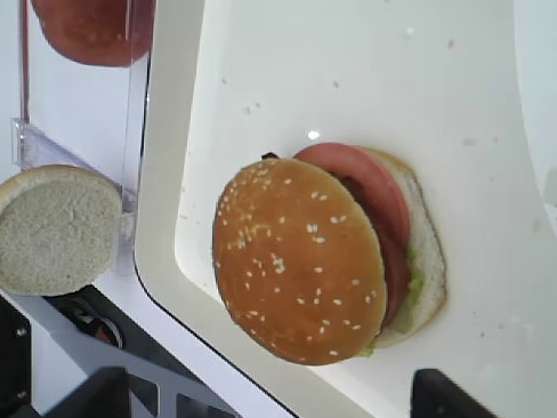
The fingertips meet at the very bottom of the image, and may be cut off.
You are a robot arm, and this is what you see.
Tell me how to nudge the arm so it's aiming right at the tray at (x=432, y=82). [metres]
=> 0.063 to the right and 0.057 up
how far sideways is the sesame bun at (x=297, y=257) from the tool tip
[metres]
=> 0.010 to the right
From the tips of the fingers, how far forward along the approach axis is the sesame bun at (x=297, y=257) in metres? Number only.
=> 0.088
What's the z-distance of the tray at (x=432, y=82) from the camera in metres? Number only.
=> 0.215
